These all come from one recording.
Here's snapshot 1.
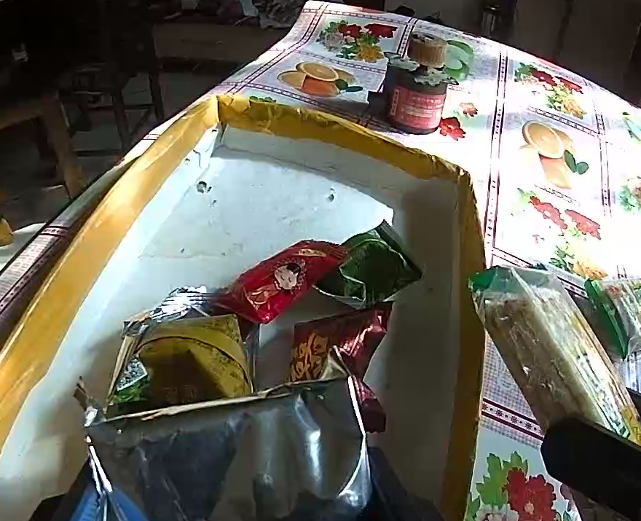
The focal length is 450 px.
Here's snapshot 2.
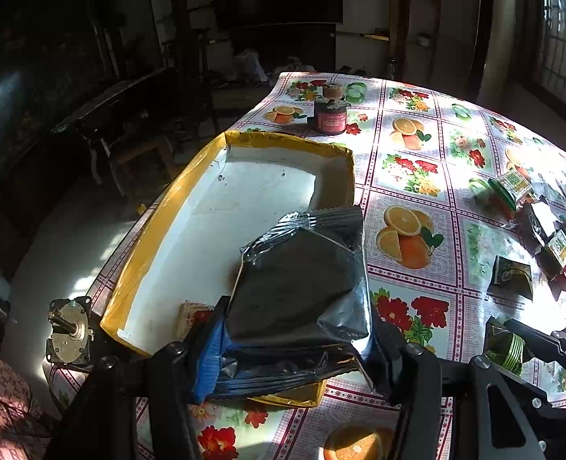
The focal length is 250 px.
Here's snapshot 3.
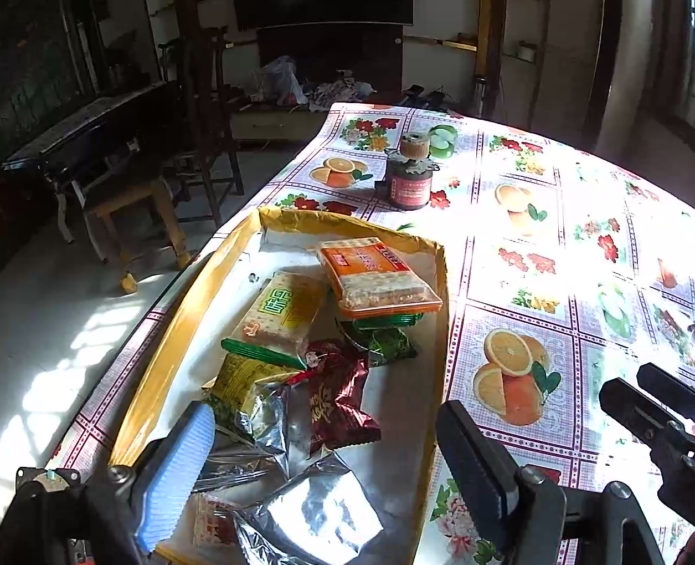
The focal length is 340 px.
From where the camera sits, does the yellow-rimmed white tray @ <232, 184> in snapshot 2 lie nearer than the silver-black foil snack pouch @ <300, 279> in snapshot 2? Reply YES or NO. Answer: NO
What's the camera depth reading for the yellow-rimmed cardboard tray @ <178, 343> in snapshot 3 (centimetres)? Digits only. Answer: 22.3
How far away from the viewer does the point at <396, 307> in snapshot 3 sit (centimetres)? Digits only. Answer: 21.0
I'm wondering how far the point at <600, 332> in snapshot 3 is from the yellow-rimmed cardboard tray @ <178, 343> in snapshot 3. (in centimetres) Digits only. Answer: 38.4
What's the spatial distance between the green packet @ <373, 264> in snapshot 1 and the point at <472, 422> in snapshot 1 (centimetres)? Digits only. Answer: 9.1
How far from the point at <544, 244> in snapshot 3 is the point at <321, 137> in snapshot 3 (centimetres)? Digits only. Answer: 39.3
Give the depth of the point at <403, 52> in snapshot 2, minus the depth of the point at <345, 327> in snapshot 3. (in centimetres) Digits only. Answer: 128.7
